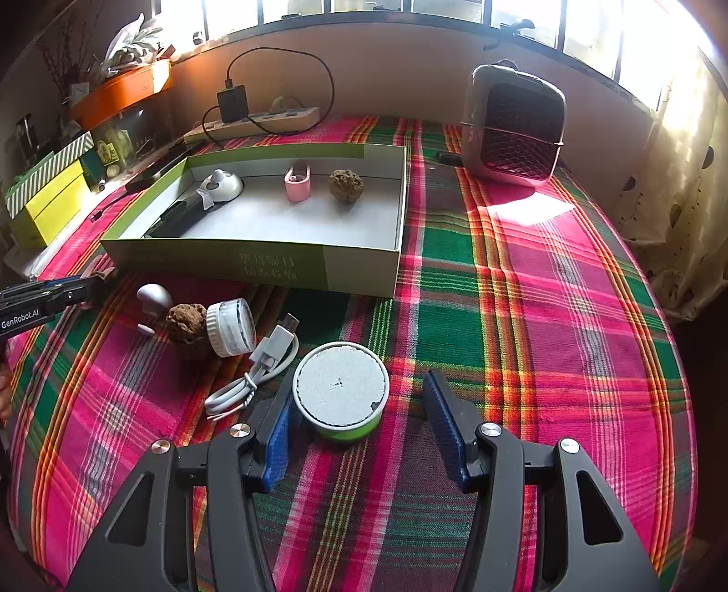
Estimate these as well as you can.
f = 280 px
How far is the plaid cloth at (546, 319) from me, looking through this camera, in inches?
The plaid cloth at (546, 319) sits about 5.9 in away.
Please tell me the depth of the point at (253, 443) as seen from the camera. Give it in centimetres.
Somewhere near 7.1 cm.
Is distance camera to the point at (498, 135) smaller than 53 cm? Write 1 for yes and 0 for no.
1
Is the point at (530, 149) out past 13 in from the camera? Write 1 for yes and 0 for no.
0
